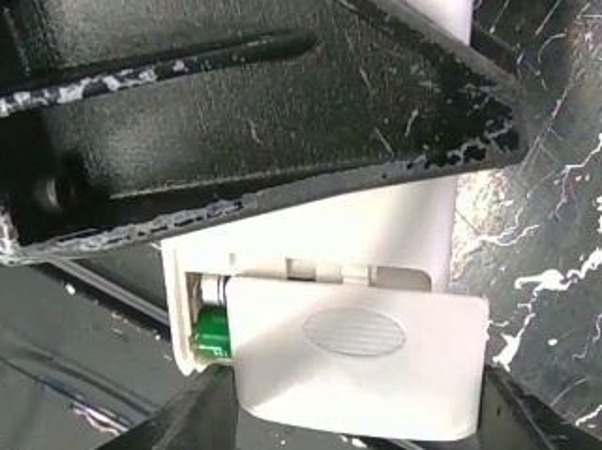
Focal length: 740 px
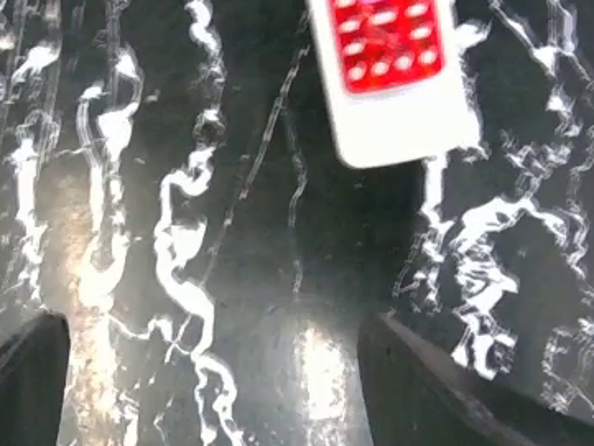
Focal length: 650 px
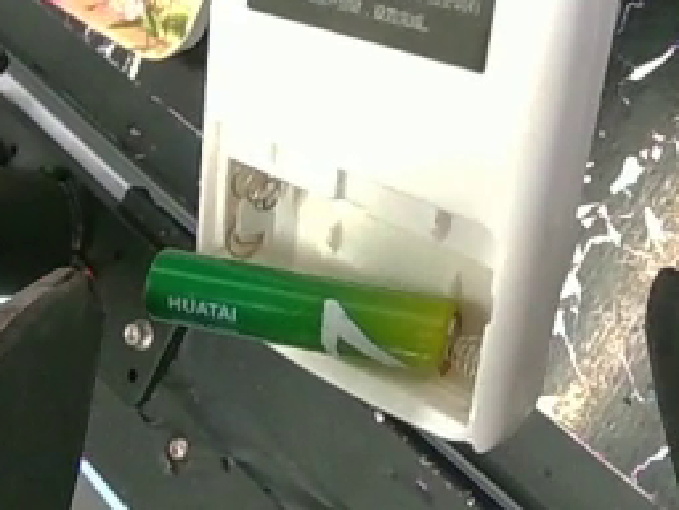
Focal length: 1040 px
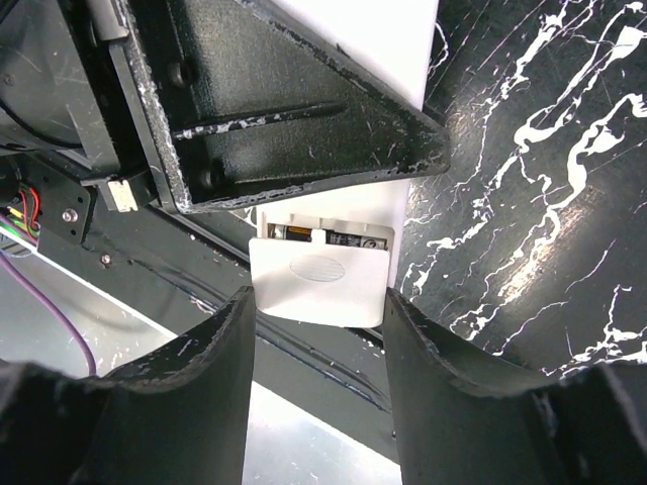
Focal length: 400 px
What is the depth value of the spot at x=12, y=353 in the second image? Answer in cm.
Close to 11.1 cm.
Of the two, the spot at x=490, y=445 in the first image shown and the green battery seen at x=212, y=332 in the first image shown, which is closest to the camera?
The spot at x=490, y=445 in the first image shown is the nearer one.
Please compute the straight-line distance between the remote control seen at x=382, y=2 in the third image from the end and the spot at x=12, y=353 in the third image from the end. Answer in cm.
Straight line: 21.1 cm.
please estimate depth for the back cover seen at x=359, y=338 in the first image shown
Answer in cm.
Roughly 13.3 cm.
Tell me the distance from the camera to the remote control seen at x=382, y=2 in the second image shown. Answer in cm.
26.8 cm from the camera.
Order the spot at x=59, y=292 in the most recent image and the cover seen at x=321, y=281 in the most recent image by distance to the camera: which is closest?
The cover seen at x=321, y=281 in the most recent image is closer.
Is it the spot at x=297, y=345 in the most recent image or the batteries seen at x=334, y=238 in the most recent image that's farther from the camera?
I'd go with the spot at x=297, y=345 in the most recent image.
